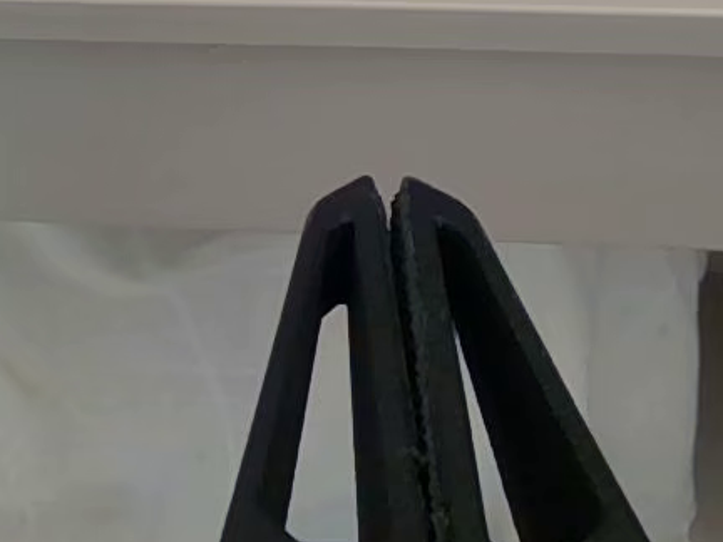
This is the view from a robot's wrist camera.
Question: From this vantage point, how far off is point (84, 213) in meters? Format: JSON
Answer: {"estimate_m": 0.380}

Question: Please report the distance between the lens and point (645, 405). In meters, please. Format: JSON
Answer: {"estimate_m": 0.632}

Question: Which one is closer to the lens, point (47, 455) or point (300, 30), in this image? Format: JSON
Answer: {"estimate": "point (300, 30)"}

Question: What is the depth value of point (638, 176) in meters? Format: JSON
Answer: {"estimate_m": 0.353}

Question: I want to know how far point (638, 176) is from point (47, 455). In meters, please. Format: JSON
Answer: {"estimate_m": 0.428}

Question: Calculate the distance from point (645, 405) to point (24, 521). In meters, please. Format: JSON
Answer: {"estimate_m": 0.388}

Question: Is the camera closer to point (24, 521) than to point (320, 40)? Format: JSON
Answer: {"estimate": false}

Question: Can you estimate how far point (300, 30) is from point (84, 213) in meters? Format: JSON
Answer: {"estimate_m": 0.117}

